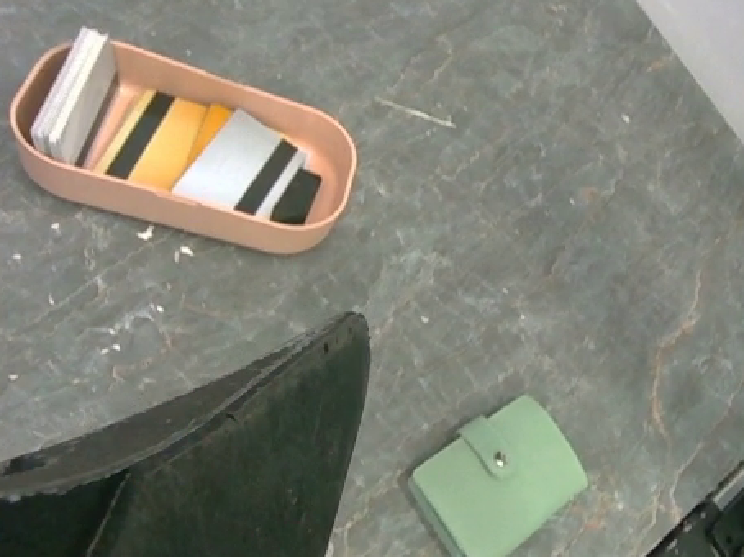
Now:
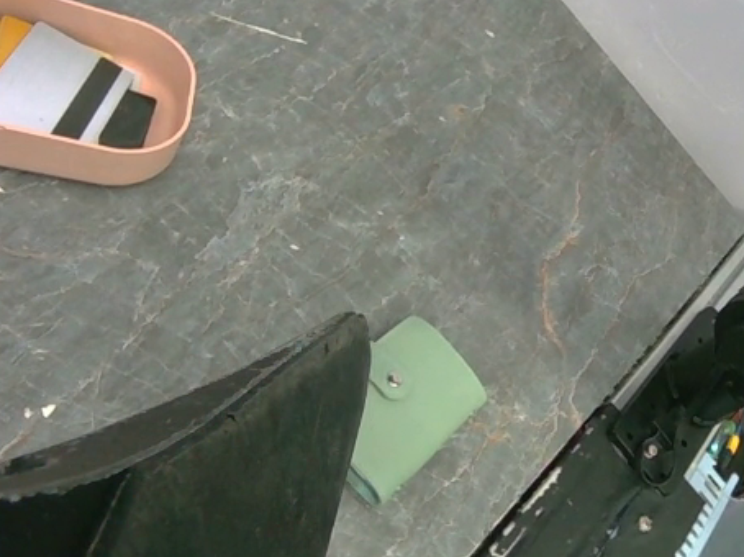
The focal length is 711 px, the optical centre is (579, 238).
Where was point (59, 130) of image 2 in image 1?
[241, 205]
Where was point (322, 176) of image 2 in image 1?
[455, 252]
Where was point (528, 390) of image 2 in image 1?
[629, 479]
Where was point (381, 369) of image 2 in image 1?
[489, 445]
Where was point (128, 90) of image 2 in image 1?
[300, 169]
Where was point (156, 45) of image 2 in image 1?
[326, 129]
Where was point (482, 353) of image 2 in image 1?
[588, 437]
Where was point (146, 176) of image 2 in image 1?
[305, 247]
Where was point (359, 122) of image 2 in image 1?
[495, 202]
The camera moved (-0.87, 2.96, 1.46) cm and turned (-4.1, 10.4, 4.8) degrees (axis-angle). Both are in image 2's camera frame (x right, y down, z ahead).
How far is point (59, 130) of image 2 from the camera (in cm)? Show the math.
Match in image 1: (241, 205)
Lens distortion: small
Corrected for the turn = (241, 205) rotated by (4.1, -10.4, -4.8) degrees = (59, 185)
Disparity in y = 185 - 130 = 55 px
Pixels from centre = 185 - 238 = -53 px
Depth = (focal length * move down - pixels from centre * move ahead) / disparity = (711 * 2.96 - (-53) * 1.46) / 55 = (2104.56 - (-77.38)) / 55 = 2181.94 / 55 = 39.7 cm
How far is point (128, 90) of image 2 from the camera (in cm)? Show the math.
Match in image 1: (300, 169)
Lens distortion: small
Corrected for the turn = (300, 169) rotated by (4.1, -10.4, -4.8) degrees = (127, 140)
Disparity in y = 140 - 90 = 50 px
Pixels from centre = 140 - 238 = -98 px
Depth = (focal length * move down - pixels from centre * move ahead) / disparity = (711 * 2.96 - (-98) * 1.46) / 50 = (2104.56 - (-143.08)) / 50 = 2247.64 / 50 = 45.0 cm
